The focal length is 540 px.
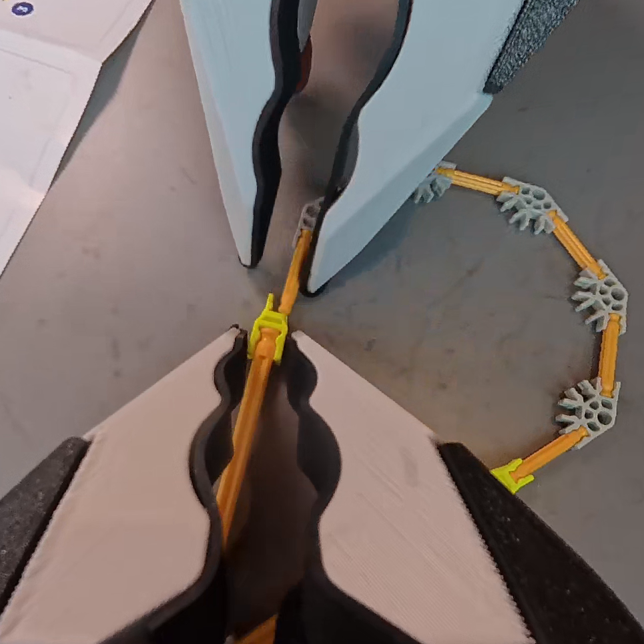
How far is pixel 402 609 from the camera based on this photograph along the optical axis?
0.213 ft

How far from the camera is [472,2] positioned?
112 millimetres

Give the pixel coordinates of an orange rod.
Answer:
(243, 448)

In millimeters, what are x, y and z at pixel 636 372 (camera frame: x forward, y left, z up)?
(165, -90, -16)

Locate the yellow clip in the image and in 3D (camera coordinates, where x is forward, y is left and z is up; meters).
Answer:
[268,322], at (0.150, 0.016, -0.001)

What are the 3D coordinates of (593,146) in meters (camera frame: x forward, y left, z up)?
(0.192, -0.085, 0.054)

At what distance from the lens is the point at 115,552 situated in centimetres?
6.9

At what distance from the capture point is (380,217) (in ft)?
0.47

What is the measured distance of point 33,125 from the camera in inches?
6.79

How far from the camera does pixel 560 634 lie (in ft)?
0.21

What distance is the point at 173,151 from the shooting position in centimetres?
17.5

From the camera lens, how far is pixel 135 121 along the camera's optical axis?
0.18 m
